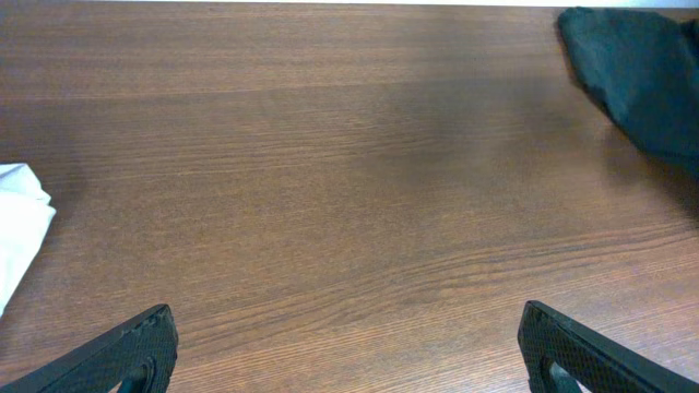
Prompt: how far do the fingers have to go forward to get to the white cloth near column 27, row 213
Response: 6.9 inches

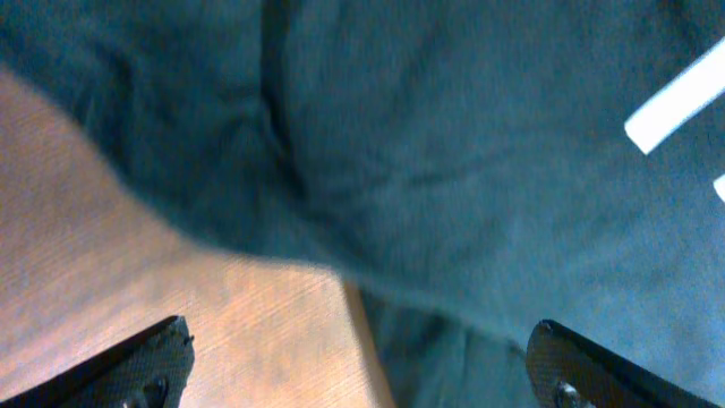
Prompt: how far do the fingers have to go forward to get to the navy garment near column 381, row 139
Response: 2.0 inches

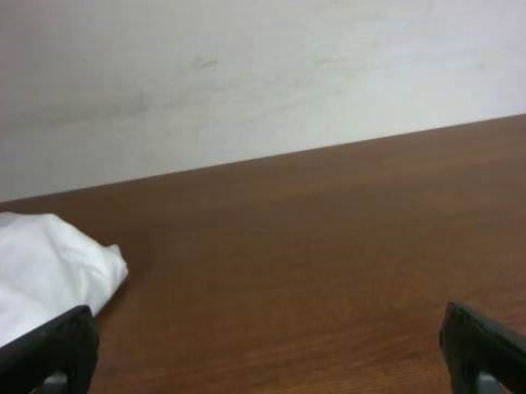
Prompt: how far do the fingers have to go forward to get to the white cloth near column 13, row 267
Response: 7.1 inches

